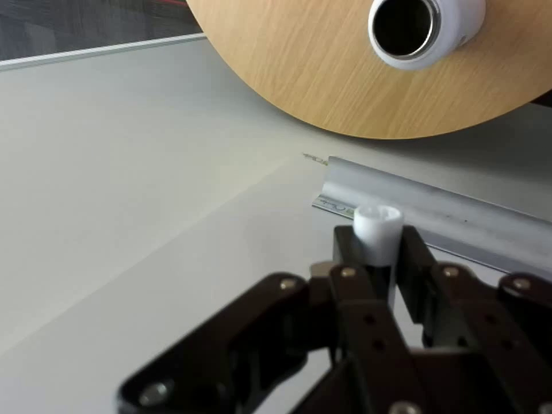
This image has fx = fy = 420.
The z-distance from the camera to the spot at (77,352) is 11.9 inches.
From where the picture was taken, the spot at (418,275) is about 5.3 inches away.
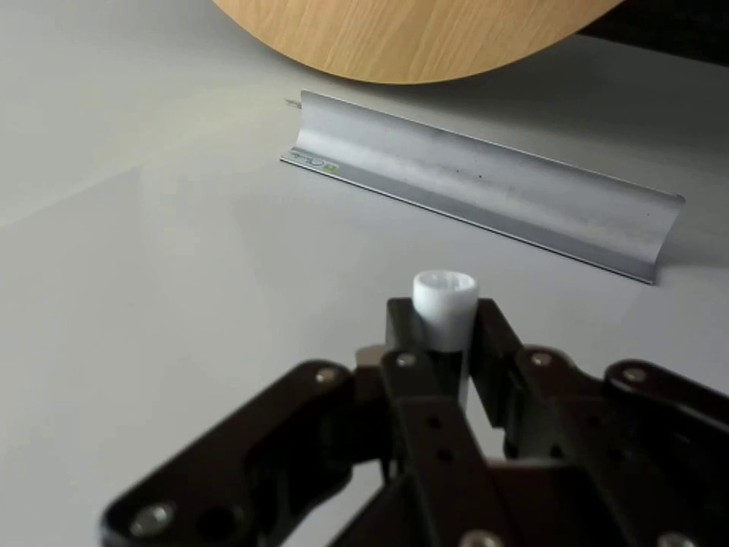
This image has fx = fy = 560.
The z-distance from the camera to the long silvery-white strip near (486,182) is 17.8 inches.
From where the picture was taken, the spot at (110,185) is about 16.4 inches away.
